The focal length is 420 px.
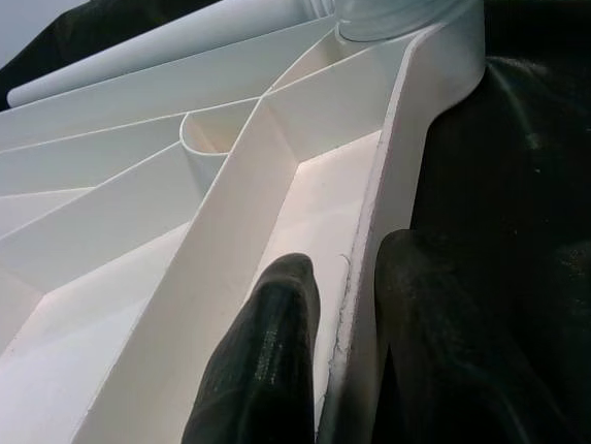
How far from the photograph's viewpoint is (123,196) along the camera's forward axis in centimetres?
20.9

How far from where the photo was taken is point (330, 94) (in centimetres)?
19.1

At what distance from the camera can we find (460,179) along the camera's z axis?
0.156m

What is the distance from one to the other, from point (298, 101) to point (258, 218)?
0.060 meters

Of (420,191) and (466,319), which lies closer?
(466,319)

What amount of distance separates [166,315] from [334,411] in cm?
6.9

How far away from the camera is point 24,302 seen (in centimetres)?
23.1

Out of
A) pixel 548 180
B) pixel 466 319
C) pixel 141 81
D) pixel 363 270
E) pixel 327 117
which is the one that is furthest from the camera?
pixel 141 81

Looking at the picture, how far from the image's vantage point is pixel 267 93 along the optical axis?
192mm

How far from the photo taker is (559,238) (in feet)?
0.403

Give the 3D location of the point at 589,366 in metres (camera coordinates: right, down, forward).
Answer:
(0.070, 0.034, 0.097)

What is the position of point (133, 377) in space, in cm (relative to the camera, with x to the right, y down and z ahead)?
(-4.5, 4.3, 11.6)

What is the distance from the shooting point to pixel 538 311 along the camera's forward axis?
0.363 feet

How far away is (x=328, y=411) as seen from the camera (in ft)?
0.253

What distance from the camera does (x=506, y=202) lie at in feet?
0.460

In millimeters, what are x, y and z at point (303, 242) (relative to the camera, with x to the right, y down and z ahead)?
(4, 8, 172)

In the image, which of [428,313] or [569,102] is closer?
[428,313]

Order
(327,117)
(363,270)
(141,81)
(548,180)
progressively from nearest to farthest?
(363,270) < (548,180) < (327,117) < (141,81)

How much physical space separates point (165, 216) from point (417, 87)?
5.31 inches

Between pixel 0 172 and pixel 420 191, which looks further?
pixel 0 172

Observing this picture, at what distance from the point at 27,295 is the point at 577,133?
0.906 ft

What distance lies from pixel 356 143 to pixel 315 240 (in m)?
0.060

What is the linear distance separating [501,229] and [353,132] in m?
0.090
